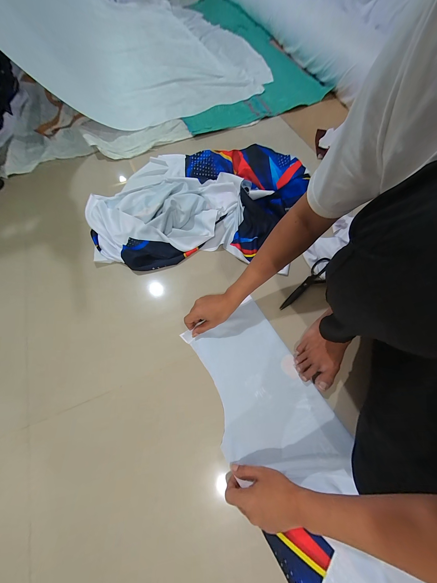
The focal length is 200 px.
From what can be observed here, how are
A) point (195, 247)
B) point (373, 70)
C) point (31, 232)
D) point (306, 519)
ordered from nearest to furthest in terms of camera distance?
point (306, 519) → point (195, 247) → point (31, 232) → point (373, 70)

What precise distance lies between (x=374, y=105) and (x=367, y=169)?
0.06m

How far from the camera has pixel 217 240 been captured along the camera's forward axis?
655 mm

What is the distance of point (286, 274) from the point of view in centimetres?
60.6

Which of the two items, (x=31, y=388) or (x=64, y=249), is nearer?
(x=31, y=388)

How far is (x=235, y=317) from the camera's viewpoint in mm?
564

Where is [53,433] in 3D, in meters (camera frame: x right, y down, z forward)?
(-0.390, 0.334, 0.476)

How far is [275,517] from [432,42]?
613mm

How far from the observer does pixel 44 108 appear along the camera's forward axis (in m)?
1.05

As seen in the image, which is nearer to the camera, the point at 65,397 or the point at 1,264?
the point at 65,397

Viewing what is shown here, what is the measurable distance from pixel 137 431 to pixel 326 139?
3.816 ft

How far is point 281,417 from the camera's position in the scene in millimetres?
473

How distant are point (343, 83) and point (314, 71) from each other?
0.532 feet

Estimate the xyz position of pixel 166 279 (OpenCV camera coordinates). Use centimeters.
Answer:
(-15.8, -3.5, 61.4)

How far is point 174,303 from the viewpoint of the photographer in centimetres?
60.3

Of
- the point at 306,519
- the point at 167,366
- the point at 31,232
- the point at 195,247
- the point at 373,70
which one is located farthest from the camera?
the point at 373,70

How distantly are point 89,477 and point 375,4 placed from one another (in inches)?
66.51

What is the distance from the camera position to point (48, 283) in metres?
0.67

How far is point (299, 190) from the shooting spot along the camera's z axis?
654mm

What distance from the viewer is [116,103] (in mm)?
842

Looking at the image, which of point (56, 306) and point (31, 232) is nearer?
point (56, 306)

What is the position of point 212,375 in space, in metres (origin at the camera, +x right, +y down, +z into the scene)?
(-0.016, 0.215, 0.519)

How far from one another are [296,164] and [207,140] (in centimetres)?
44.0
